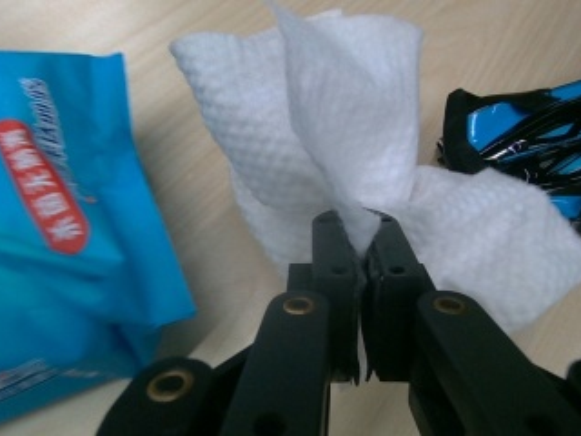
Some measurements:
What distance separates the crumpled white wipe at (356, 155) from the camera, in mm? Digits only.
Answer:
92
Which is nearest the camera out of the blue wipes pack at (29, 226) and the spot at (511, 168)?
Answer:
blue wipes pack at (29, 226)
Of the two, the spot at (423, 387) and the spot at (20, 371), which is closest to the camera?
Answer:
spot at (423, 387)
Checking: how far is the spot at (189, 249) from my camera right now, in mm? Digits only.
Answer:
160
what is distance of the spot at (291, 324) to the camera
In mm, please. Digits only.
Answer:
60
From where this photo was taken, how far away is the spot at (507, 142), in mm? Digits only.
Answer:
147
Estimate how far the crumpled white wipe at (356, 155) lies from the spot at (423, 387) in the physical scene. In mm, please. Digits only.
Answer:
52
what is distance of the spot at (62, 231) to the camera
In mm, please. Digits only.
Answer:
105
